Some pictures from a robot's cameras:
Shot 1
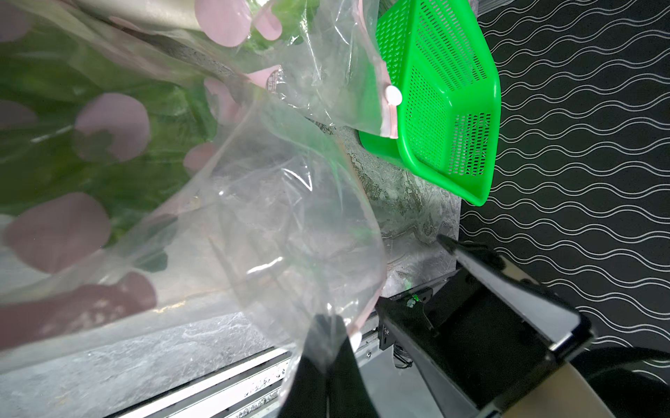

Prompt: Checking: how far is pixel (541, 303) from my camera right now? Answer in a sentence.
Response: The depth is 14.4 cm.

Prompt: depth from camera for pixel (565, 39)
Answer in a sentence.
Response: I'd say 56.3 cm.

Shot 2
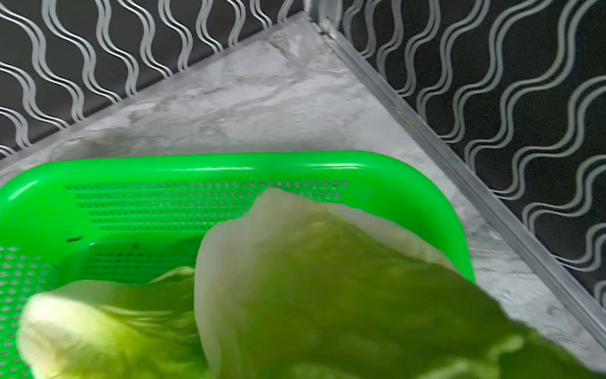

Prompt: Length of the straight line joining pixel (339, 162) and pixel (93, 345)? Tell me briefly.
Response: Straight line: 23.6 cm.

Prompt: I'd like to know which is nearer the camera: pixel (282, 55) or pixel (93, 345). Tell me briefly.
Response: Pixel (93, 345), it seems.

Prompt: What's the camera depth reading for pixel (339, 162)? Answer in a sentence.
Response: It's 28.6 cm away.

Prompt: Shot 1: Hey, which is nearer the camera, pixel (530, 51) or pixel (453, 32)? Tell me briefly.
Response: Looks like pixel (453, 32).

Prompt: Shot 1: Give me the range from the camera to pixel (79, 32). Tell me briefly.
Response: About 13.2 cm from the camera.

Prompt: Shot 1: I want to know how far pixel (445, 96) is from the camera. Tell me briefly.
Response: Roughly 53.7 cm from the viewpoint.

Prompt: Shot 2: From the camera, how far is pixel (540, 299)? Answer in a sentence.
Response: I'd estimate 33.8 cm.

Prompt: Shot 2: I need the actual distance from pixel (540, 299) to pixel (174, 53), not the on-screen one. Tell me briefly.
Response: Roughly 50.8 cm in a straight line.

